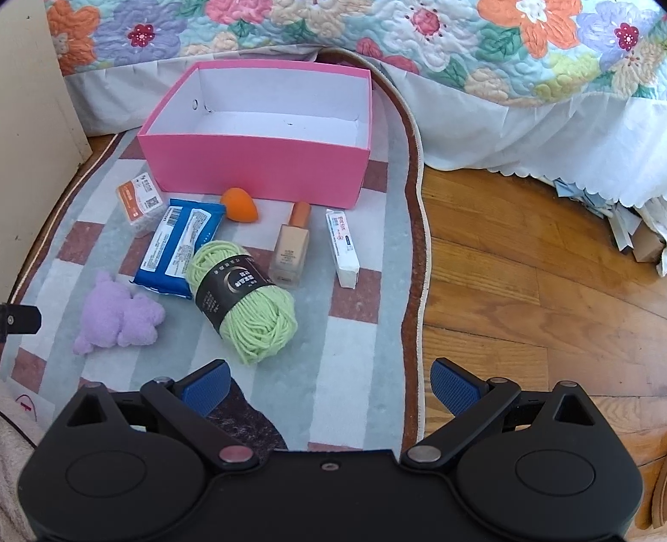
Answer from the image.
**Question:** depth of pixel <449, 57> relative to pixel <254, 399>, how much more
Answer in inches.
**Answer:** ~2.2 in

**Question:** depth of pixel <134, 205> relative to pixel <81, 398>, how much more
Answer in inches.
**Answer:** ~11.6 in

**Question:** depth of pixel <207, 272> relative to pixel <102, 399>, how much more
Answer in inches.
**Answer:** ~8.1 in

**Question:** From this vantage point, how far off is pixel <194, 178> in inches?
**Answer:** ~15.2 in

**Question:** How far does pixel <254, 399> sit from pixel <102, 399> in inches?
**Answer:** ~10.0 in

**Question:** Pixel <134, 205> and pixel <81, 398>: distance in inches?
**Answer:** ~14.6 in

